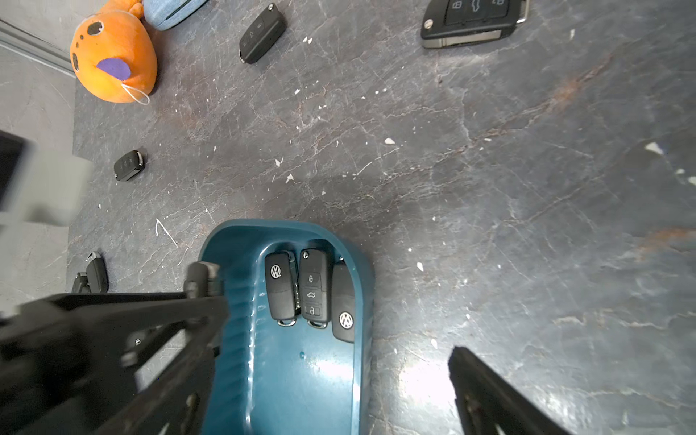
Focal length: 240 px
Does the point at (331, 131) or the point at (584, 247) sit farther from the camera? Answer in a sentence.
Between the point at (331, 131) and the point at (584, 247), the one lying at greater depth is the point at (331, 131).

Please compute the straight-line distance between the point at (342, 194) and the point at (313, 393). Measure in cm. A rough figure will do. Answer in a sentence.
The point at (342, 194) and the point at (313, 393) sit about 18 cm from each other.

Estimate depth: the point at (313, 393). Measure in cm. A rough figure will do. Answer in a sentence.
The distance from the camera to the point at (313, 393) is 24 cm.

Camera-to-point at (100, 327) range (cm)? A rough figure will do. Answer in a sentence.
The distance between the lens and the point at (100, 327) is 10 cm.

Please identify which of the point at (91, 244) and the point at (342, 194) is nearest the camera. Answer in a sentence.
Of the point at (91, 244) and the point at (342, 194), the camera is closer to the point at (342, 194).

